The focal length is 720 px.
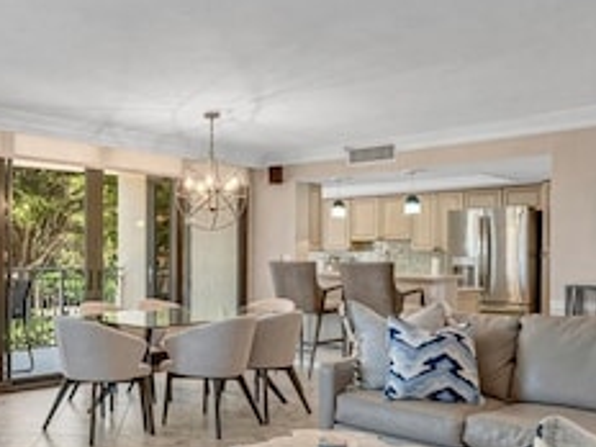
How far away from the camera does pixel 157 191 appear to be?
303 inches

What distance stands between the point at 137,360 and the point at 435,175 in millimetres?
5420

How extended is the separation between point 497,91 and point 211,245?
146 inches

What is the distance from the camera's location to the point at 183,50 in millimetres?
4206

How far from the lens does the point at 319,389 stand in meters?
3.98

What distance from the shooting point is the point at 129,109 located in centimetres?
576

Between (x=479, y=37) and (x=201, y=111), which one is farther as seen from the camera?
(x=201, y=111)

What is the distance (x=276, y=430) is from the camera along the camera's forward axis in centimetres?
494

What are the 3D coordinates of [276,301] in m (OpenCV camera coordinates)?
(-0.24, 0.70, 6.41)

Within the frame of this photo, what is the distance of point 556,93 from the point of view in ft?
19.0

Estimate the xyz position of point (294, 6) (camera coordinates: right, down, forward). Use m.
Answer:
(-0.05, -1.03, 3.59)

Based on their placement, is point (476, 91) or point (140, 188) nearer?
point (476, 91)

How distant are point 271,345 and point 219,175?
66.0 inches

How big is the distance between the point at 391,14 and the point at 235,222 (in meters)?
4.81

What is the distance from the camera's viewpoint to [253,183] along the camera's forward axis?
8.47 metres

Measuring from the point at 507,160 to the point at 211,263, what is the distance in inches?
127

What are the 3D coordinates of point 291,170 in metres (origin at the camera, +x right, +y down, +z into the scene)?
(-0.14, -0.58, 8.36)

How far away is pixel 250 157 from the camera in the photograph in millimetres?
8252

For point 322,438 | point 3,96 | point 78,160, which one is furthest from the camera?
point 78,160

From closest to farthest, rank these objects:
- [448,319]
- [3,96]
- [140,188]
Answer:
[448,319]
[3,96]
[140,188]

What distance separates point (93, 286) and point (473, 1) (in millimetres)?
4252

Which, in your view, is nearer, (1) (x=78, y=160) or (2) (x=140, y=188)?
(1) (x=78, y=160)

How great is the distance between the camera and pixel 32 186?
25.8 ft
